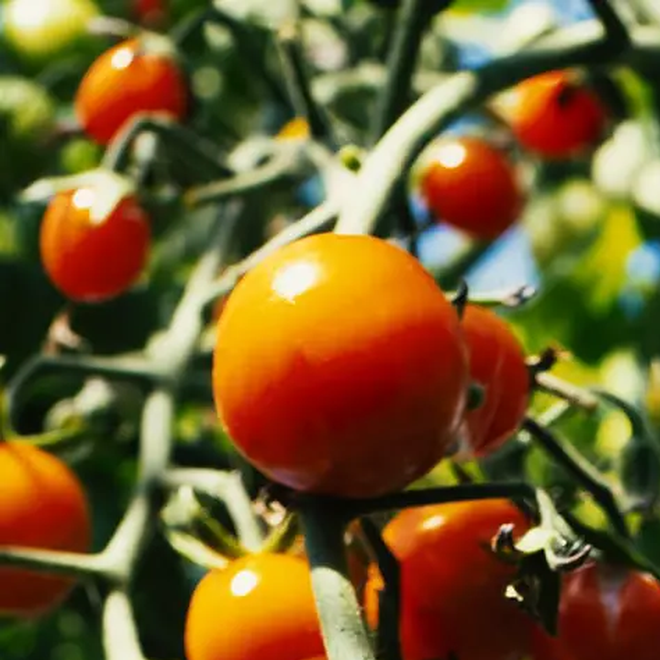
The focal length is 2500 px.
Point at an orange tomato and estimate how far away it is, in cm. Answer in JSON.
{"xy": [341, 368], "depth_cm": 25.7}
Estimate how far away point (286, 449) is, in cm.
25.5
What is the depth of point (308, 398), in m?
0.256
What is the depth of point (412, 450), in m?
0.257
